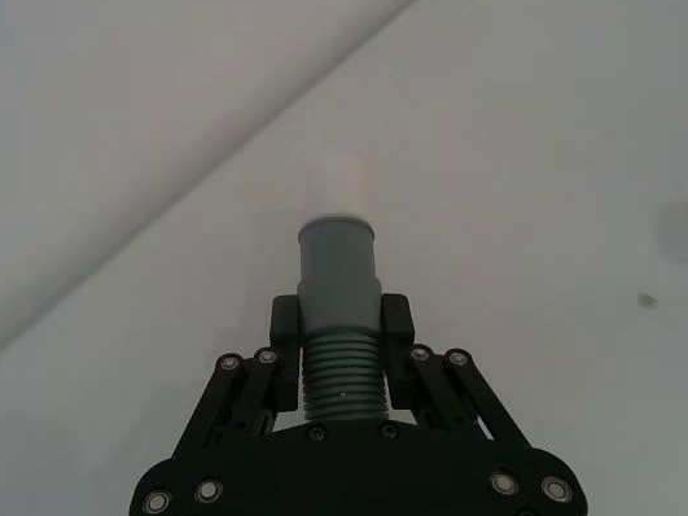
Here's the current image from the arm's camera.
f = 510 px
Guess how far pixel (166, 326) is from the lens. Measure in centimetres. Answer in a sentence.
Along the camera's viewing axis, pixel (166, 326) is 17.7 cm out.
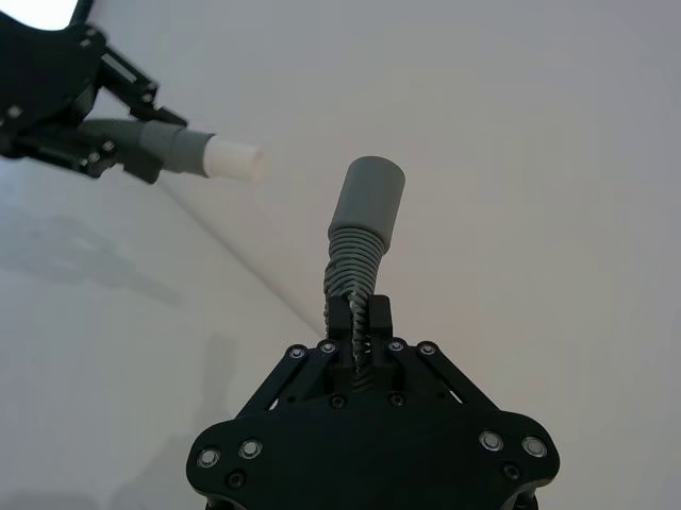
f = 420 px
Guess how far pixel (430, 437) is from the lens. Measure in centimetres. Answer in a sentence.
Along the camera's viewing axis, pixel (430, 437) is 10.4 cm out.
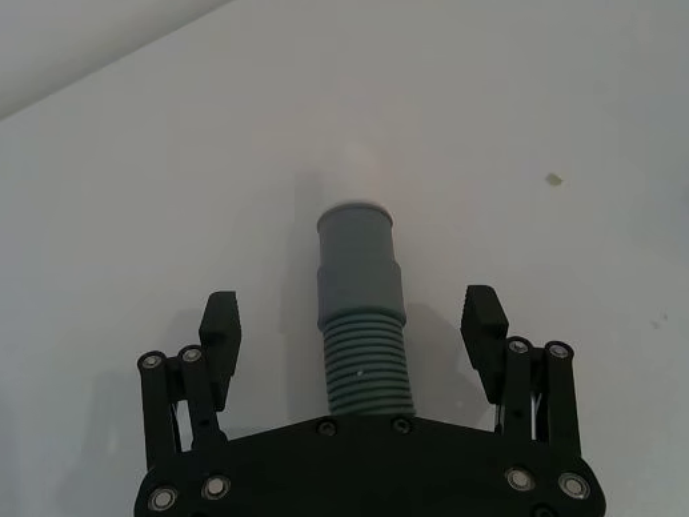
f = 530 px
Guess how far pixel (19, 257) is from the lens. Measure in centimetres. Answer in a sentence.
Along the camera's viewing axis, pixel (19, 257) is 16.4 cm out.
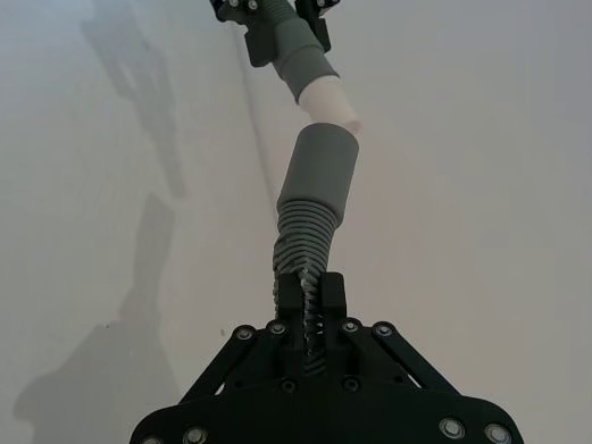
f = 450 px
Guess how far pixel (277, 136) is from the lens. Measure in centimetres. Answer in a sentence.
Along the camera's viewing axis, pixel (277, 136) is 51.6 cm out.
